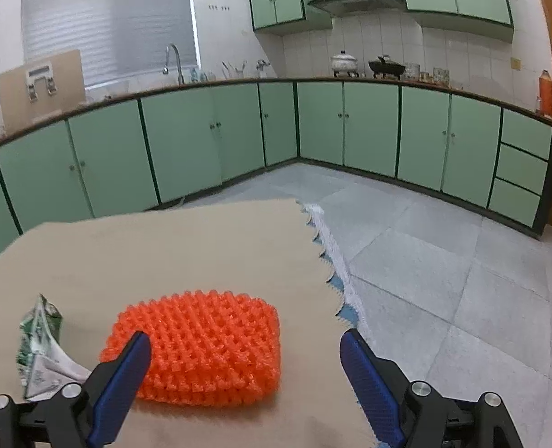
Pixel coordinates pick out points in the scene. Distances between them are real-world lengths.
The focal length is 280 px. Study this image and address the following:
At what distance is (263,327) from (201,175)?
5.754 feet

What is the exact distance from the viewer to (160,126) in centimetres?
148.4

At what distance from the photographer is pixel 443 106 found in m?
1.47

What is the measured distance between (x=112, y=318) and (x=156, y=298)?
45 mm

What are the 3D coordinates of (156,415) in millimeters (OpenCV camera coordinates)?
(-71, 115, 128)

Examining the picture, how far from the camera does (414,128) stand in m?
1.68

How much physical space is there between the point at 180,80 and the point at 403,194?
183.2 centimetres

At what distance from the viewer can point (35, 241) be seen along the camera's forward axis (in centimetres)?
34.7

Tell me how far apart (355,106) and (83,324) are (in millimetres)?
2145

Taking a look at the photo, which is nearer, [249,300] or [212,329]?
[212,329]

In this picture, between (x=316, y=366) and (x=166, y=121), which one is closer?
(x=316, y=366)

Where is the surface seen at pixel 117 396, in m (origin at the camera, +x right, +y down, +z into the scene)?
(-0.049, 0.053, 0.064)

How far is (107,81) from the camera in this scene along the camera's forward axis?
5.087 ft

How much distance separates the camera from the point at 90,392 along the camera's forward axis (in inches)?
2.30

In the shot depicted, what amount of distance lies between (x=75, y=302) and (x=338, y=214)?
142.0cm

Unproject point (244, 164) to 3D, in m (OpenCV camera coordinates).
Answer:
(-0.227, -0.450, 2.050)

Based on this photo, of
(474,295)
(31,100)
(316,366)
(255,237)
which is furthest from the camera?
(31,100)

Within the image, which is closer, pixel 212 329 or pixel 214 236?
pixel 212 329

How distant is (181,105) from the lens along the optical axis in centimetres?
153.3

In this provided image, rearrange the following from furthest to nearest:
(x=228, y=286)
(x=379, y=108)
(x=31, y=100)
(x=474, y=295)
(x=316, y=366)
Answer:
(x=379, y=108), (x=31, y=100), (x=474, y=295), (x=228, y=286), (x=316, y=366)

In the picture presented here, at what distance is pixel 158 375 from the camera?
0.13 meters

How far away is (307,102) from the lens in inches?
86.99

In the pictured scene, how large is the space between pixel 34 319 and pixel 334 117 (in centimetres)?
225.5
